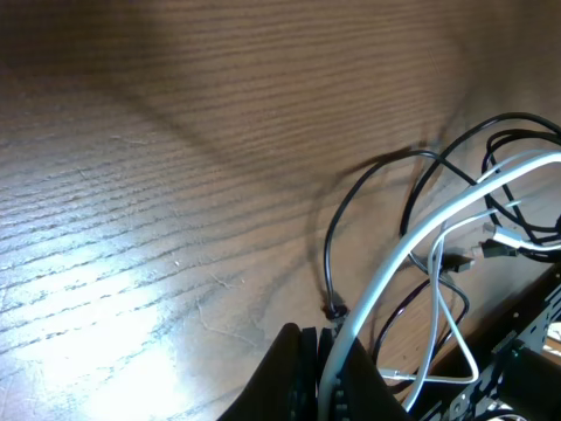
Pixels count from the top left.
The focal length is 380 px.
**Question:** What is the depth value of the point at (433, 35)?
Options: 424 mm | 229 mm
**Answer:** 229 mm

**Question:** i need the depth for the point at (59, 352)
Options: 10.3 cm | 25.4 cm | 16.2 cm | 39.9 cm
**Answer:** 16.2 cm

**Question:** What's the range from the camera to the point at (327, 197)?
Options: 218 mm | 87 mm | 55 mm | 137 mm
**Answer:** 218 mm

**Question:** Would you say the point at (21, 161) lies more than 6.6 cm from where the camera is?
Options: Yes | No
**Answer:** Yes

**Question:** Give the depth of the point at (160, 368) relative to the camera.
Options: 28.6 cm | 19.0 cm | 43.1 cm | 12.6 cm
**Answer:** 19.0 cm

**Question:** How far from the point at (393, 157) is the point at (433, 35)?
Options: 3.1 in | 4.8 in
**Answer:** 3.1 in

